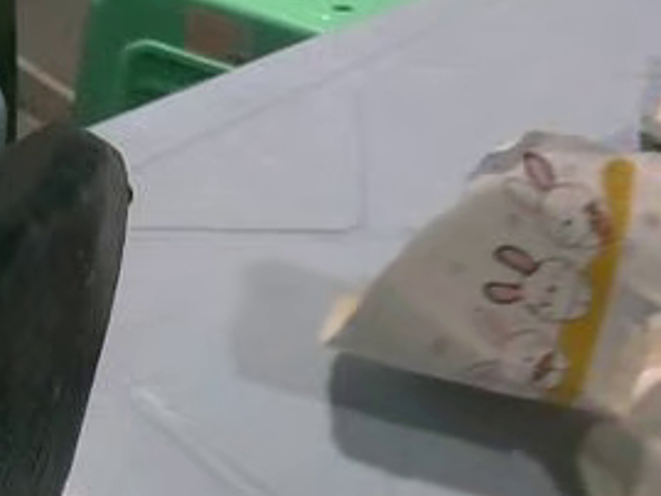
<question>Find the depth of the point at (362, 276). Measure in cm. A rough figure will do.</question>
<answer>Around 30 centimeters.</answer>
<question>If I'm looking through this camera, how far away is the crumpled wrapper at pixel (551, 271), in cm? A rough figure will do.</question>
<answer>Roughly 23 centimeters.</answer>
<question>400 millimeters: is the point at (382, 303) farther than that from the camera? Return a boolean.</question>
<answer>False</answer>
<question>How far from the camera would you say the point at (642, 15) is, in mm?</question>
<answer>503 millimeters.</answer>
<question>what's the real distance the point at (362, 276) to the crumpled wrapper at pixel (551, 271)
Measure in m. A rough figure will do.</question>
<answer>Looks like 0.08 meters.</answer>
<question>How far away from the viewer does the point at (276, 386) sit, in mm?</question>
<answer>The point at (276, 386) sits about 265 millimeters away.</answer>
